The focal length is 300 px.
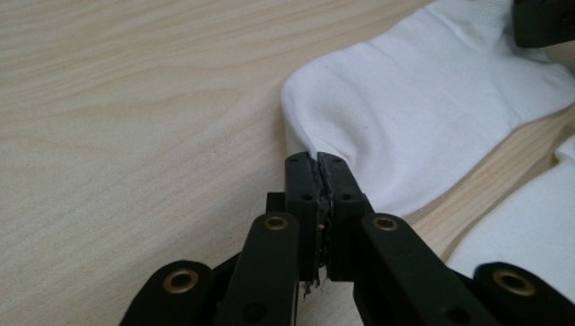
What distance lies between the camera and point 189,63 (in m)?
0.134

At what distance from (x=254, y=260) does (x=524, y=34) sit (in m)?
0.187

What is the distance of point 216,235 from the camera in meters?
0.105

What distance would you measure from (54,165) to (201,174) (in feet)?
0.170

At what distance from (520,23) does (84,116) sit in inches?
8.47

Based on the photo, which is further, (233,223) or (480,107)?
(480,107)

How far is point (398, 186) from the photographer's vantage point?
108 mm

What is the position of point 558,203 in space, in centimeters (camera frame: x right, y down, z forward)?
(12.5, 1.8, 13.5)

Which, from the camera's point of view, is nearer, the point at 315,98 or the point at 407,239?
the point at 407,239

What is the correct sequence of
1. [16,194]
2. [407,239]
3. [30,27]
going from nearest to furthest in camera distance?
[407,239] < [16,194] < [30,27]

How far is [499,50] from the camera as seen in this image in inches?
6.75

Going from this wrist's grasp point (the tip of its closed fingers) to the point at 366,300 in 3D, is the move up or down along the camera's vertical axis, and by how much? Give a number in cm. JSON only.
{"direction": "down", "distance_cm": 2.6}

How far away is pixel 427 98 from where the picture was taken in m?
0.140

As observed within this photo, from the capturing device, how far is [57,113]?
114mm

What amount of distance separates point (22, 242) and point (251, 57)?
0.112m

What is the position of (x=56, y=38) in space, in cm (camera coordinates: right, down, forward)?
(-10.1, -5.4, 12.7)

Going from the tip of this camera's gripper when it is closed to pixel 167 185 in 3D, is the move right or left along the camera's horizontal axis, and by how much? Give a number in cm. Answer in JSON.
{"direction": "left", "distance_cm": 5.4}

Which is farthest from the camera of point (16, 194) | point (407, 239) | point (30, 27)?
point (30, 27)

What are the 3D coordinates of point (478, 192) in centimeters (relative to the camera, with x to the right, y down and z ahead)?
(8.6, 1.3, 13.2)

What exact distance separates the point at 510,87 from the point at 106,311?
21.2 centimetres

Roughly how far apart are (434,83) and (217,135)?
0.360 ft

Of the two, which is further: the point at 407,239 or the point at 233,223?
the point at 233,223

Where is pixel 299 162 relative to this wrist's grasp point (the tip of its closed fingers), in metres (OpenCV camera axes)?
(-0.006, -0.008, -0.019)

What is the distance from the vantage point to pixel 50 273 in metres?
0.093

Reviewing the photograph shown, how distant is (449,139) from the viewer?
12.9cm

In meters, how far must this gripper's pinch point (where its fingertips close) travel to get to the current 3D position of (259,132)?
0.032

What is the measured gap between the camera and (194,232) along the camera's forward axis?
0.343ft
